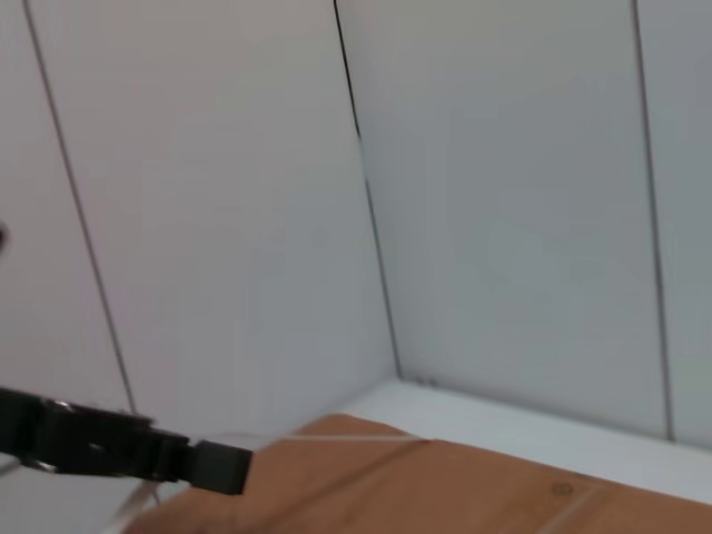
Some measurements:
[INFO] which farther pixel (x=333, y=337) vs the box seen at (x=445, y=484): Pixel (x=333, y=337)
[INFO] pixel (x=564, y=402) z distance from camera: 86 centimeters
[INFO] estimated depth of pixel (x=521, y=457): 76 centimeters
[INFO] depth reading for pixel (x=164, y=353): 82 centimeters
